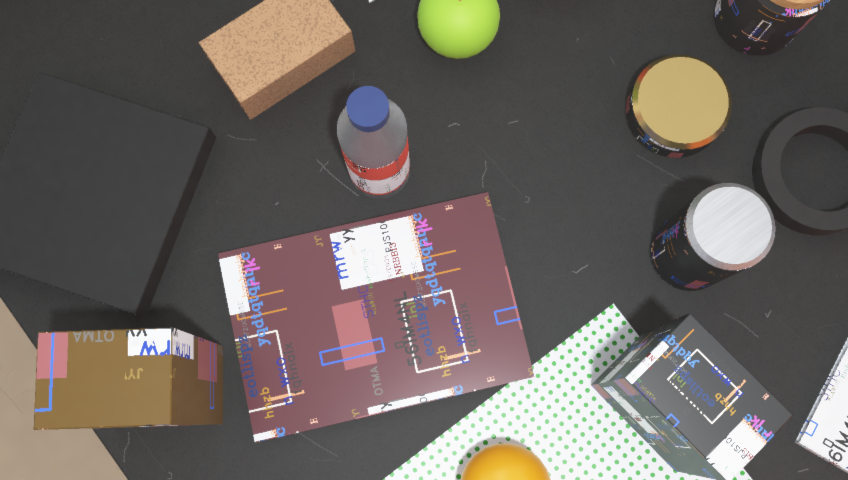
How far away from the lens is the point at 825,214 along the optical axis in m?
0.80

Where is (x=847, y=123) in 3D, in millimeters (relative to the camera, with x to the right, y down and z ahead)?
(363, -100, 811)

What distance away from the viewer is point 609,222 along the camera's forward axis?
2.691 feet

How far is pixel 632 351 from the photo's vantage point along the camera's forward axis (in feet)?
2.46

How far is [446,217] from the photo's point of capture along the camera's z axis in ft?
2.66

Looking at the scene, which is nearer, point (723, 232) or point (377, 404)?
point (723, 232)

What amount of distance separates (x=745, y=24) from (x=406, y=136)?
31.5cm

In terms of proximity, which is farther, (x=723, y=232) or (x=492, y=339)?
(x=492, y=339)

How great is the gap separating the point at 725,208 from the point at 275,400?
1.272 feet

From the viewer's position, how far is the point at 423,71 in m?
0.85

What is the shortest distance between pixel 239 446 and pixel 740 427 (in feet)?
1.30

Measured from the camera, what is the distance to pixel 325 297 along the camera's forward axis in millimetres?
798

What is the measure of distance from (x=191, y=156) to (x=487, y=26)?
27.3 centimetres

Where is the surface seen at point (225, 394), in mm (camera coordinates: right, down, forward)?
(-166, 130, 794)

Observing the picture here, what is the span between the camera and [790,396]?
2.598 feet

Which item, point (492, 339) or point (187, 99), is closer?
point (492, 339)

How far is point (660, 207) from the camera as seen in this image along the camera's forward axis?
0.82 m

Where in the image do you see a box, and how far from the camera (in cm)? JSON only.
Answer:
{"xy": [277, 49], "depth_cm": 80.1}
